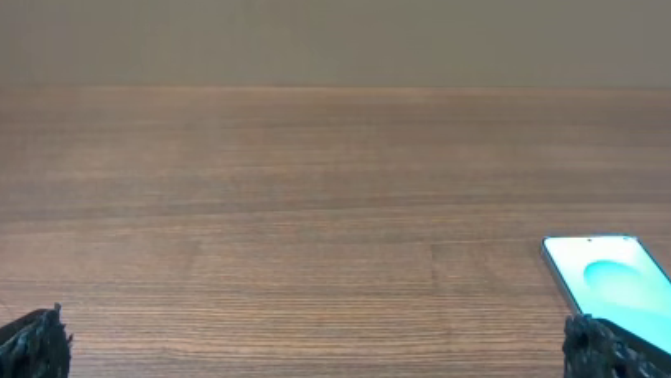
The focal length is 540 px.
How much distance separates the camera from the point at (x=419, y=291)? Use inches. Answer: 13.9 in or so.
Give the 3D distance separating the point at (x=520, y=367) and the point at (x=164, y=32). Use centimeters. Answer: roughly 49.4 cm
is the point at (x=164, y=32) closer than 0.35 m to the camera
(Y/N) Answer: N
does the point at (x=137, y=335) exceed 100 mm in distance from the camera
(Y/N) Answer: Y
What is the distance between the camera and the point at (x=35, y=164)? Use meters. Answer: The depth is 0.477 m.
